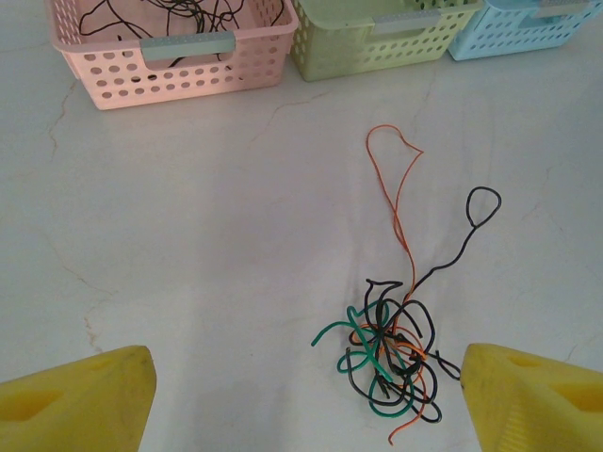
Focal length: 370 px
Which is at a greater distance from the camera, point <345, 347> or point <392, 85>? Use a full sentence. Ranking point <345, 347> and point <392, 85> by depth, the farther comes out as point <392, 85>.
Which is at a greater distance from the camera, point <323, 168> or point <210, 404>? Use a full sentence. Ranking point <323, 168> and point <210, 404> by depth, the farther comes out as point <323, 168>.
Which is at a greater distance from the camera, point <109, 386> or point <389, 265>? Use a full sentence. Ranking point <109, 386> and point <389, 265> by depth, the farther comes out as point <389, 265>.
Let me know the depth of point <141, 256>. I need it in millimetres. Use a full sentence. The camera is separated from point <141, 256> by 315 mm.
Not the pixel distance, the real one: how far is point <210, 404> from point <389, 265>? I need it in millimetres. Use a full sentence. A string stretched from point <210, 404> to point <389, 265> would measure 193 mm.
